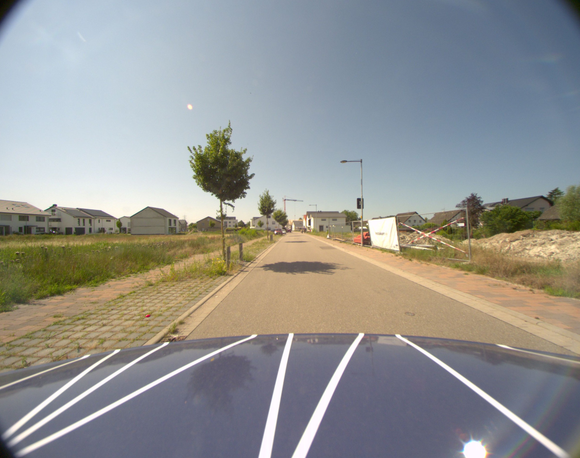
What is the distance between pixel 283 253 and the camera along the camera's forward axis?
1388 centimetres

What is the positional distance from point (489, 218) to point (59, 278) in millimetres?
47967

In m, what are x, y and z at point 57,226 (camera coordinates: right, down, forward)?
(-70.63, -0.68, 63.86)

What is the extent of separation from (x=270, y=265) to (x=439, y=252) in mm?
7296

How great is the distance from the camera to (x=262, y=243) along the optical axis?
21664 millimetres

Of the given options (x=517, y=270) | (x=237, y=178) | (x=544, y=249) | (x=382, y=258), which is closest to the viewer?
(x=517, y=270)

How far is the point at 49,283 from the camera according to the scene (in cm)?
504

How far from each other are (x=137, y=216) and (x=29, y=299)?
264 ft

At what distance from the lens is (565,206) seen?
2555cm

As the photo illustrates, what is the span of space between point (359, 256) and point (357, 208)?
537cm

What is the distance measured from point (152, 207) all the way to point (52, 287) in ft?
258

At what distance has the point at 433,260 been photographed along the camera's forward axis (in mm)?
8182

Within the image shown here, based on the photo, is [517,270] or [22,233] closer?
[517,270]

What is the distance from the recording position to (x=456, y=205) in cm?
4165

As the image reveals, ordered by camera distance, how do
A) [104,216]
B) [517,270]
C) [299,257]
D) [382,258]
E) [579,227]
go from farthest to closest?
[104,216]
[579,227]
[299,257]
[382,258]
[517,270]

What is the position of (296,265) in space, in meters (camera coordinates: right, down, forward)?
(0.29, 1.63, 9.22)

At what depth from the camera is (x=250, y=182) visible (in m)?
9.07

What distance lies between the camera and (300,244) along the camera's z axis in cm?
2019

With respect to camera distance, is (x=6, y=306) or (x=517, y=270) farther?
(x=517, y=270)

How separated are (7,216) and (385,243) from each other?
81.4 m

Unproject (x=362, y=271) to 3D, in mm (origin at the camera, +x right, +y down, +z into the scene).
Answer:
(2671, 1574, 7589)

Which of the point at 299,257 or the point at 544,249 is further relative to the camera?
the point at 544,249

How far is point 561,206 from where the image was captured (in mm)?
26085
